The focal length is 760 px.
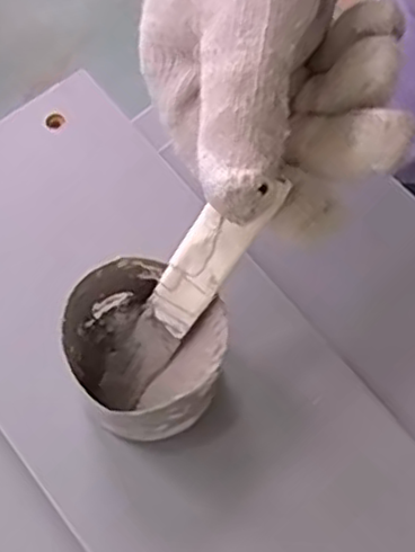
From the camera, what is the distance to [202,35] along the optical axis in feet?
0.75

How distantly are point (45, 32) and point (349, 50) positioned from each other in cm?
112.8

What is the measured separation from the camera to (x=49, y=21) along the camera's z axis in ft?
4.26

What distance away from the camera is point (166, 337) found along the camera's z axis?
0.28m

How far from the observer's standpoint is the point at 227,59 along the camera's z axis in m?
0.22

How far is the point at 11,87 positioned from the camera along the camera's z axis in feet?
4.03

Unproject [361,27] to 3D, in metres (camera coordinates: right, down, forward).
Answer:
(0.049, -0.080, 0.260)

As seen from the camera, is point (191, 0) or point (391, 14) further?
point (391, 14)

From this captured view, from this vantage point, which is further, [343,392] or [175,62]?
[343,392]

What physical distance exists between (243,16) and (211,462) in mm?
163

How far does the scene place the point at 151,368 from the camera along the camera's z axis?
0.28m

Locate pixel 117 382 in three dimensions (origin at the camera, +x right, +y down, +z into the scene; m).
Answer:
(-0.035, 0.041, 0.289)

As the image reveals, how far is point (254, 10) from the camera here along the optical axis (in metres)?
0.22

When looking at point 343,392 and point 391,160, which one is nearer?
point 391,160

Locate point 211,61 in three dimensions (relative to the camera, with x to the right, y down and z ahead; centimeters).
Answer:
(0.1, -6.2, 22.8)

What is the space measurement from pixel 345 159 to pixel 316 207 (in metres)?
0.02

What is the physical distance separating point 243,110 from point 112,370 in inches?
4.54

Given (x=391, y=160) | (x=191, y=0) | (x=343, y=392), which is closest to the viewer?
(x=191, y=0)

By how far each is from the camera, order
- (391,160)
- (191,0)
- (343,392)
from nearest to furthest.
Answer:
(191,0) → (391,160) → (343,392)

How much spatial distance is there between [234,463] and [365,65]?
0.15 metres

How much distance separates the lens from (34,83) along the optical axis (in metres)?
1.24

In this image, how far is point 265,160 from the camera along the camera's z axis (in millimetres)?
231

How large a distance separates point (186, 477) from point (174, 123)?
0.14 m
